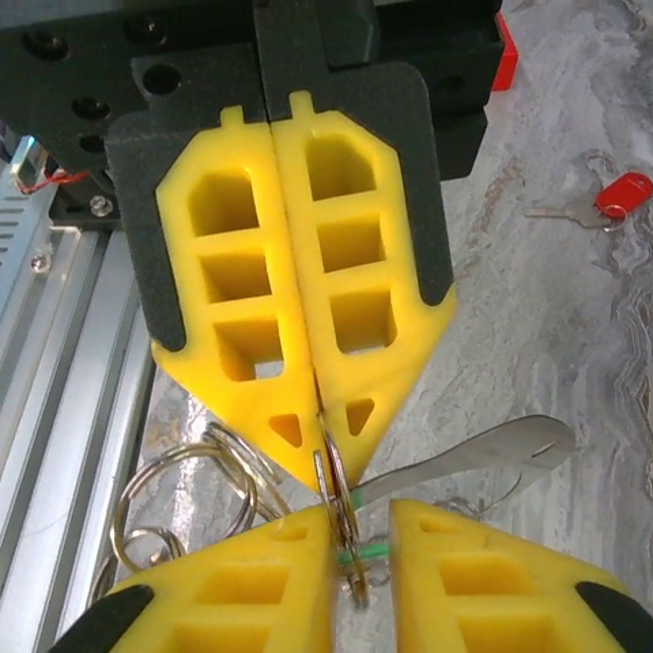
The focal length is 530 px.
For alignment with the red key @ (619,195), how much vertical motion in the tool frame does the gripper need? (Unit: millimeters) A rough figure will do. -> Roughly 4 millimeters up.
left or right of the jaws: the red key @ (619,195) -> Confirmed: right.
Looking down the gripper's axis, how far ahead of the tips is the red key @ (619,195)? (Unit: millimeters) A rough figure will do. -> The red key @ (619,195) is 272 millimeters ahead.
